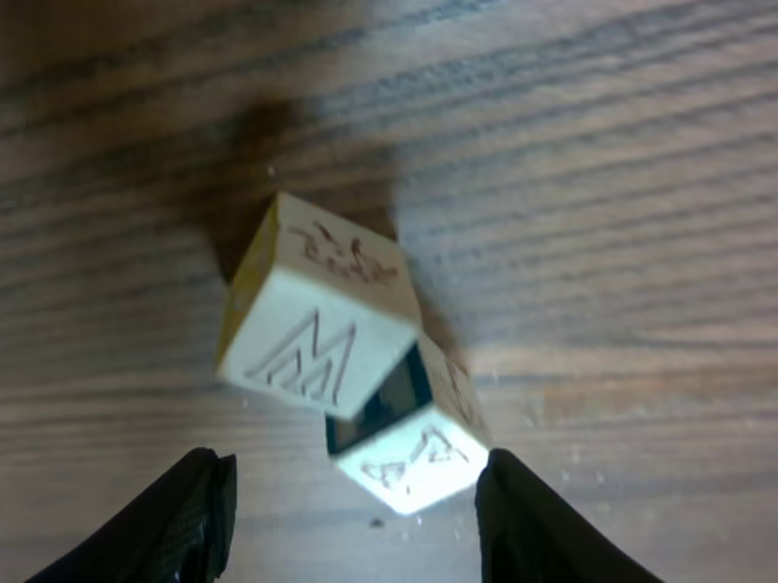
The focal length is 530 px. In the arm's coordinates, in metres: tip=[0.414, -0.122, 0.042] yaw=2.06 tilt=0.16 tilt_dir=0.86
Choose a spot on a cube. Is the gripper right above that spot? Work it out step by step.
Cube: pixel (321, 321)
Where the gripper would land: (330, 409)
Gap right in the image ≈ -0.001 m
Gap up in the image ≈ 0.023 m
Image right, in the arm's axes = (cos(yaw), sin(yaw)) = (cos(2.06), sin(2.06)) = (-0.470, 0.883)
Image up, in the arm's axes = (-sin(yaw), cos(yaw)) = (-0.883, -0.470)
Move = gap right × image right + gap up × image up = -0.001 × (-0.470, 0.883) + 0.023 × (-0.883, -0.470) = (-0.020, -0.012) m
Goal = tip + move = (0.414, -0.122) + (-0.020, -0.012) = (0.394, -0.134) m
Distance to move = √((-0.020)² + (-0.012)²) = 0.023 m
Lined up (within 0.02 m)? 0.023 ≥ 0.02, so no
